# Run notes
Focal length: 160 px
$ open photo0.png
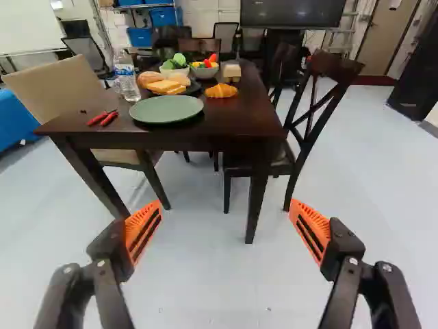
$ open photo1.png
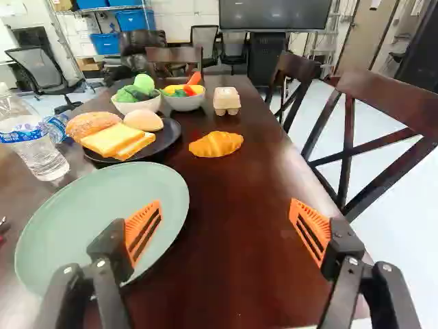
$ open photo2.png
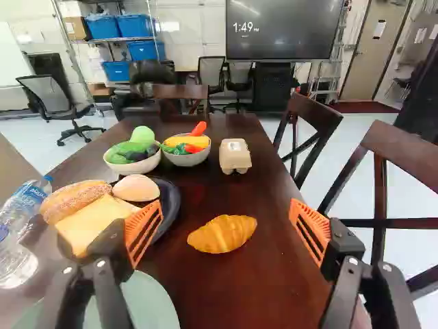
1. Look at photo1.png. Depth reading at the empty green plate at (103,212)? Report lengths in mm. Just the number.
276
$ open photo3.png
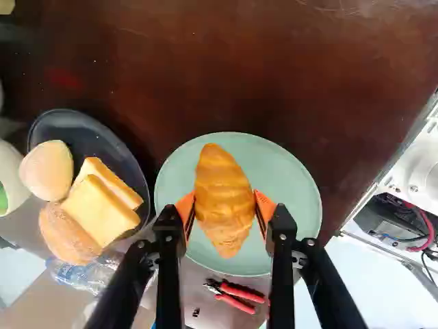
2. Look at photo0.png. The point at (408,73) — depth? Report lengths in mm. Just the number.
2062
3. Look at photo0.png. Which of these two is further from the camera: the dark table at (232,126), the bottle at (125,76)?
bottle
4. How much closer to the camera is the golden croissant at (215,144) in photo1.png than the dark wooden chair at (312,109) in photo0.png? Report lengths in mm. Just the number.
417
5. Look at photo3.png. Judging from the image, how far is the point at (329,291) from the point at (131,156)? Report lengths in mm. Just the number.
276
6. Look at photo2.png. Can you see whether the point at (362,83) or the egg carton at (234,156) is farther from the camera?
point at (362,83)
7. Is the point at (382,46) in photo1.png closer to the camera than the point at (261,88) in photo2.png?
No.
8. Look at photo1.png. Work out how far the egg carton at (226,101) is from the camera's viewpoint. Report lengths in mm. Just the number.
551
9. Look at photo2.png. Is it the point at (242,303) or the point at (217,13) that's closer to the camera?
point at (242,303)
